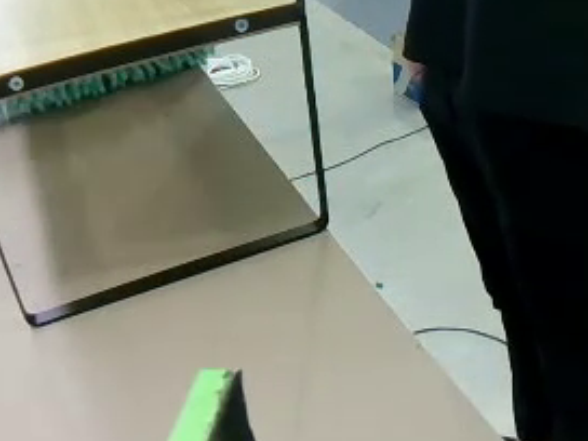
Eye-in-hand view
foreground pick, the surface at x=299, y=409 vs the surface at x=368, y=98:
the surface at x=299, y=409
the surface at x=245, y=128 vs the surface at x=182, y=325 farther:
the surface at x=245, y=128
distance from camera to the surface at x=303, y=167:
7 ft
the surface at x=182, y=325 distance from the surface at x=396, y=266:
5 ft
nearer item, the surface at x=396, y=266 vs the surface at x=333, y=117:
the surface at x=396, y=266
the surface at x=368, y=98–the surface at x=245, y=128 distance:
6 ft
